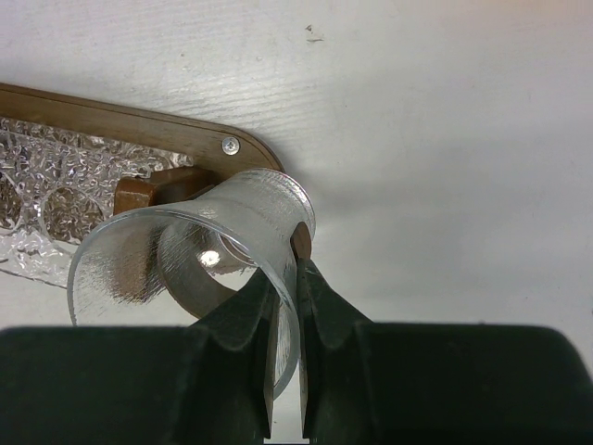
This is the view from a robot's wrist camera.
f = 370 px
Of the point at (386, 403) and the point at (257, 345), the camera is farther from the point at (257, 345).
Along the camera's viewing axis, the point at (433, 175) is 25 centimeters out.
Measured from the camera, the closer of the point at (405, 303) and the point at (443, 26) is the point at (443, 26).
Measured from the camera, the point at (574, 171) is 24 centimeters away.
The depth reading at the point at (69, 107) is 24 centimeters.
